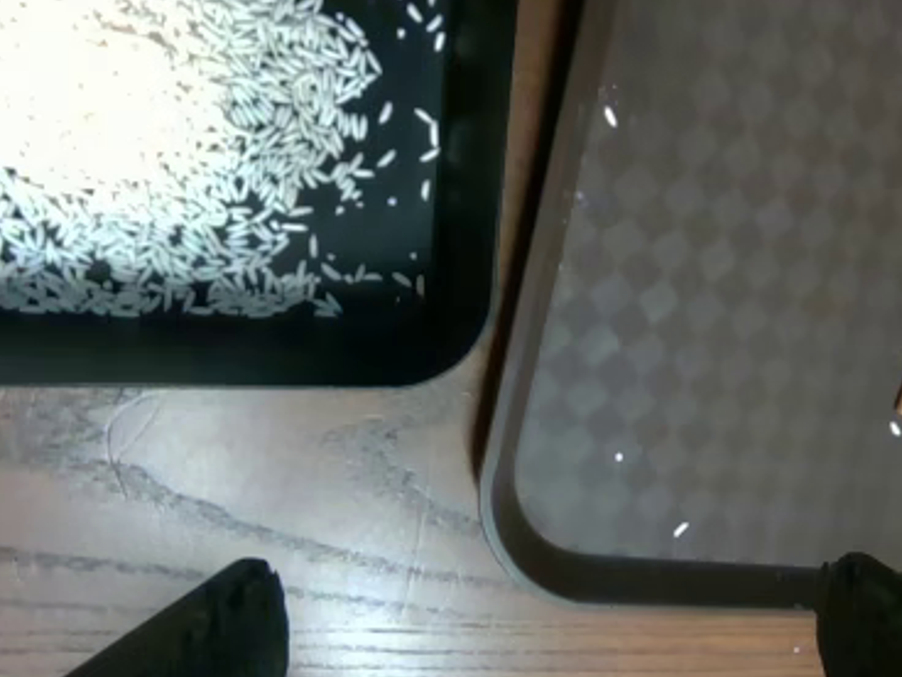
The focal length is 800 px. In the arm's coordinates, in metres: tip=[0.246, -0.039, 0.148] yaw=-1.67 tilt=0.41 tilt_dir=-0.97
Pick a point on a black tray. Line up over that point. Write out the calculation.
Black tray: pixel (400, 339)
Spot straight below the gripper: (395, 356)
Gap right in the image ≈ 0.004 m
Gap up in the image ≈ -0.001 m
Image right, in the arm's axes = (cos(yaw), sin(yaw)) = (cos(-1.67), sin(-1.67)) = (-0.099, -0.995)
Image up, in the arm's axes = (-sin(yaw), cos(yaw)) = (0.995, -0.099)
Move = gap right × image right + gap up × image up = 0.004 × (-0.099, -0.995) + (-0.001) × (0.995, -0.099) = (-0.001, -0.004) m
New position = tip + move = (0.246, -0.039) + (-0.001, -0.004) = (0.245, -0.043) m
Length of the move = √((-0.001)² + (-0.004)²) = 0.004 m
Lined up already (within 0.02 m)? 0.004 < 0.02, so yes
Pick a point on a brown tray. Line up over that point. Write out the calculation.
Brown tray: pixel (814, 6)
Spot straight below the gripper: (395, 356)
Gap right in the image ≈ 0.140 m
Gap up in the image ≈ 0.101 m
Image right, in the arm's axes = (cos(yaw), sin(yaw)) = (cos(-1.67), sin(-1.67)) = (-0.099, -0.995)
Image up, in the arm's axes = (-sin(yaw), cos(yaw)) = (0.995, -0.099)
Move = gap right × image right + gap up × image up = 0.140 × (-0.099, -0.995) + 0.101 × (0.995, -0.099) = (0.087, -0.149) m
New position = tip + move = (0.246, -0.039) + (0.087, -0.149) = (0.333, -0.188) m
Length of the move = √(0.087² + (-0.149)²) = 0.173 m
Lined up already (within 0.02 m)? 0.173 ≥ 0.02, so no
